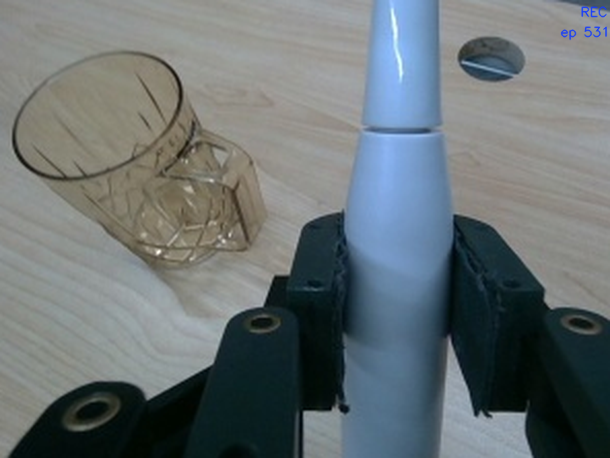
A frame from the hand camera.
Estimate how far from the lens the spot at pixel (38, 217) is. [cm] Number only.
32.2

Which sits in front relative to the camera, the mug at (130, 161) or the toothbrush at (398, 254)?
toothbrush

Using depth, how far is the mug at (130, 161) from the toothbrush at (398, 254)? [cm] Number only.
14.7

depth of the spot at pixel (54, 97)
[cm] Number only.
23.4

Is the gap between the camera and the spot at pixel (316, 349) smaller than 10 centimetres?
Yes.

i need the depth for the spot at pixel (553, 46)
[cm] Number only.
31.9

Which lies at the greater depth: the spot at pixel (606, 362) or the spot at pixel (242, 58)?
spot at pixel (242, 58)

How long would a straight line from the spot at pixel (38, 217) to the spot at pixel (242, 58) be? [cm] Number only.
18.7

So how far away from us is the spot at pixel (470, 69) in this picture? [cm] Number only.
32.4

